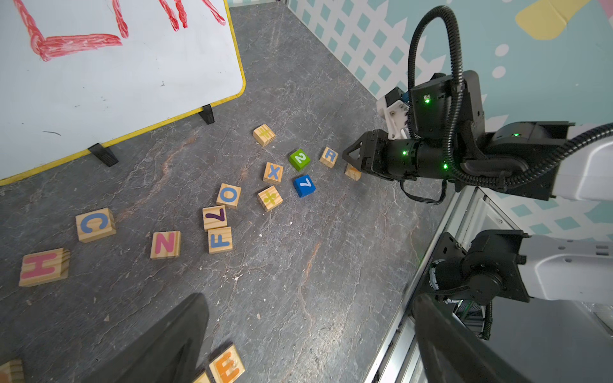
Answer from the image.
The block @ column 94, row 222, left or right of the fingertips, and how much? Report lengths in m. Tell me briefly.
0.256 m left.
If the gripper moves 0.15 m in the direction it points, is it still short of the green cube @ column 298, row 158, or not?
yes
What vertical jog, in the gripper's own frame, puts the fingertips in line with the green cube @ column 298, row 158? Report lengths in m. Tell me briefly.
The gripper should go 0.050 m down.
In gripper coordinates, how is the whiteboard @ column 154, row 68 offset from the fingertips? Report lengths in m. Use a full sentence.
0.216 m left, 0.090 m up and 0.274 m forward to get there.
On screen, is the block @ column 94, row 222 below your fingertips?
No.
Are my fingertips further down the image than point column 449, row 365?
No.
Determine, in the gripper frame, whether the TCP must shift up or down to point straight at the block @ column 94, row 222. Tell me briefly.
You'd move down.
